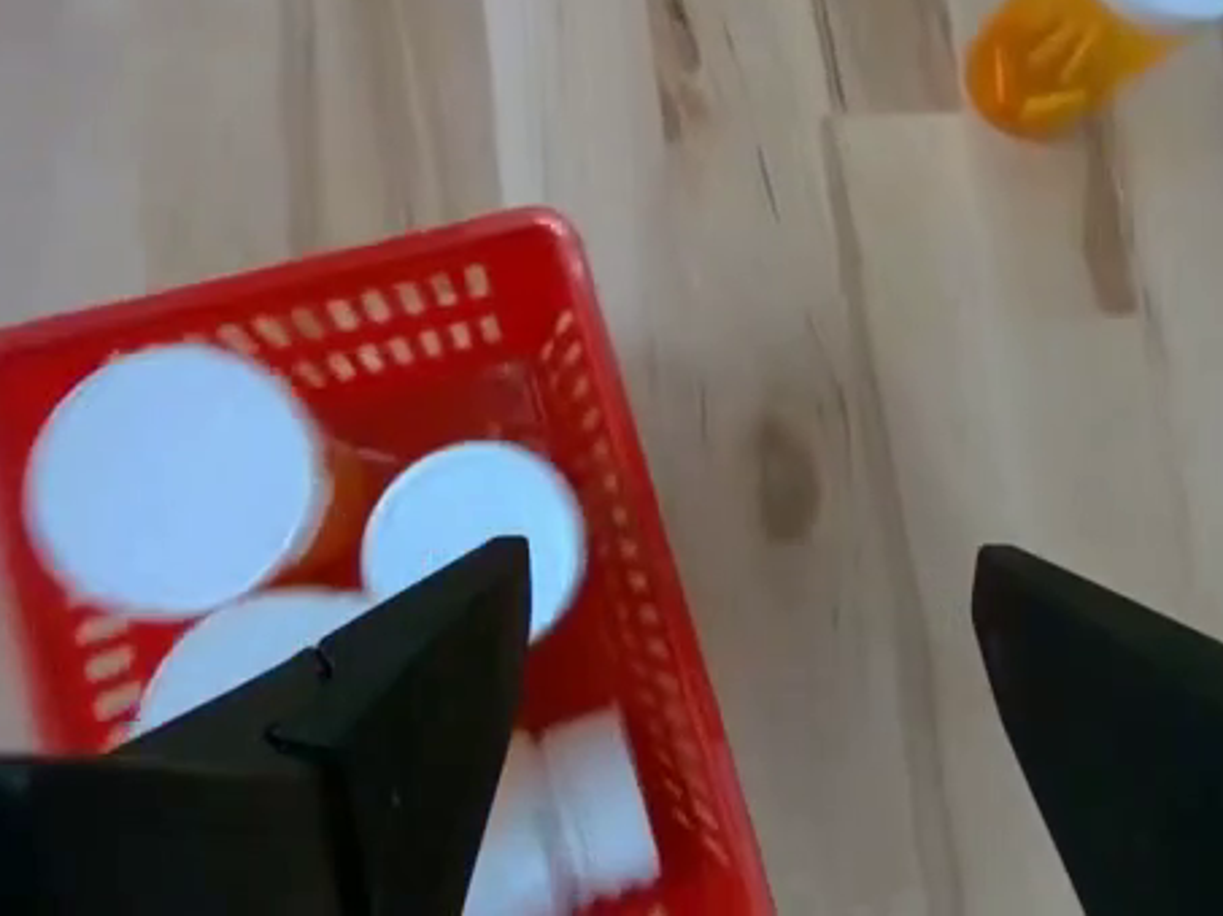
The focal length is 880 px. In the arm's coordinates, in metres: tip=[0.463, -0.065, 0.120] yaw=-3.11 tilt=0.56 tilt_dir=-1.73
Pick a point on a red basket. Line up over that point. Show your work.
Red basket: pixel (430, 333)
Where the gripper would land: (705, 598)
Gap right in the image ≈ -0.056 m
Gap up in the image ≈ 0.056 m
Image right, in the arm's axes = (cos(yaw), sin(yaw)) = (cos(-3.11), sin(-3.11)) = (-1.000, -0.032)
Image up, in the arm's axes = (-sin(yaw), cos(yaw)) = (0.032, -1.000)
Move = gap right × image right + gap up × image up = -0.056 × (-1.000, -0.032) + 0.056 × (0.032, -1.000) = (0.058, -0.054) m
Target = tip + move = (0.463, -0.065) + (0.058, -0.054) = (0.521, -0.119) m
Distance to move = √(0.058² + (-0.054)²) = 0.079 m
Already lined up (within 0.02 m)? 0.079 ≥ 0.02, so no
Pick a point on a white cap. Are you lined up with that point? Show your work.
White cap: pixel (179, 487)
Where the gripper would land: (705, 598)
Gap right in the image ≈ -0.089 m
Gap up in the image ≈ 0.018 m
Image right, in the arm's axes = (cos(yaw), sin(yaw)) = (cos(-3.11), sin(-3.11)) = (-1.000, -0.032)
Image up, in the arm's axes = (-sin(yaw), cos(yaw)) = (0.032, -1.000)
Move = gap right × image right + gap up × image up = -0.089 × (-1.000, -0.032) + 0.018 × (0.032, -1.000) = (0.090, -0.015) m
Target = tip + move = (0.463, -0.065) + (0.090, -0.015) = (0.553, -0.080) m
Distance to move = √(0.090² + (-0.015)²) = 0.091 m
Lined up (within 0.02 m)? 0.091 ≥ 0.02, so no
